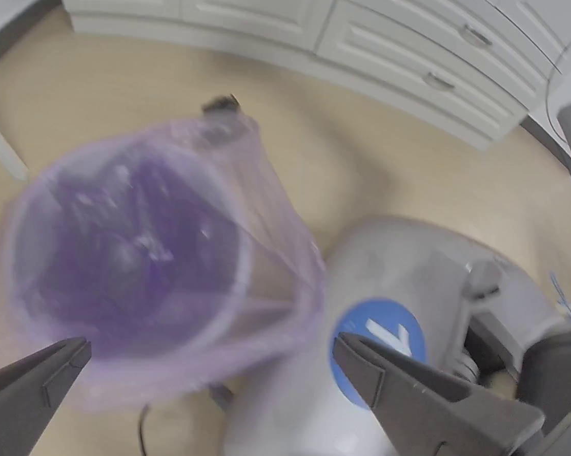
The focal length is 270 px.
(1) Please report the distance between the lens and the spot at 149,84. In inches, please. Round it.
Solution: 22
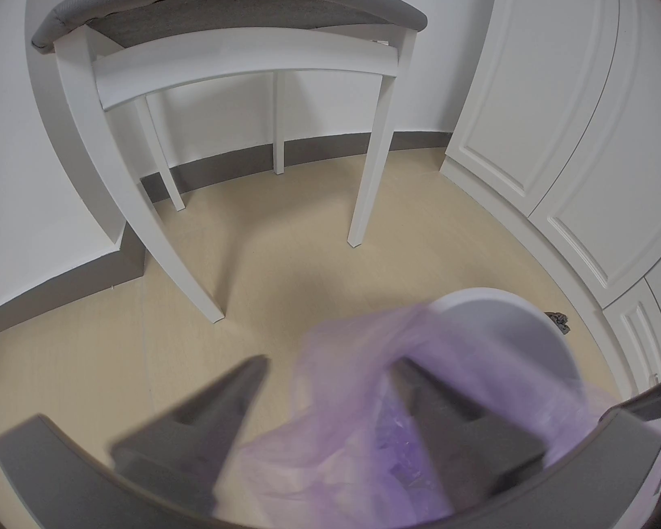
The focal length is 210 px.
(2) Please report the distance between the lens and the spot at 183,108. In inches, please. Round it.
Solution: 15
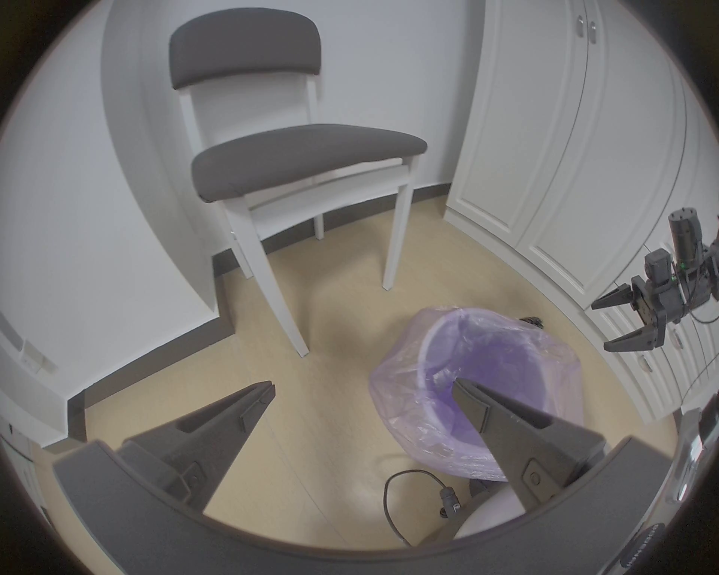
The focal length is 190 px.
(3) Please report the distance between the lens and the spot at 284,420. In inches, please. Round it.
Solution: 15
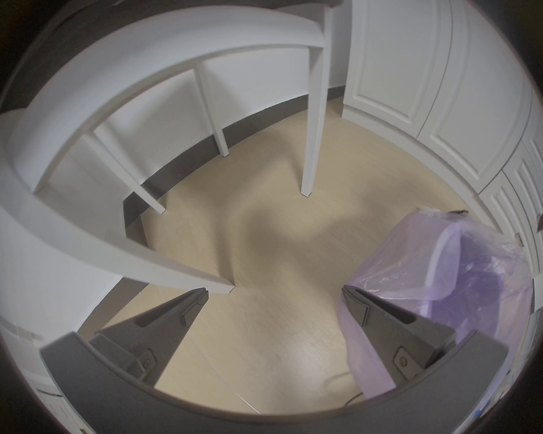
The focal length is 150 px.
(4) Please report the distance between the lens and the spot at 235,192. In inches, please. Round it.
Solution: 18
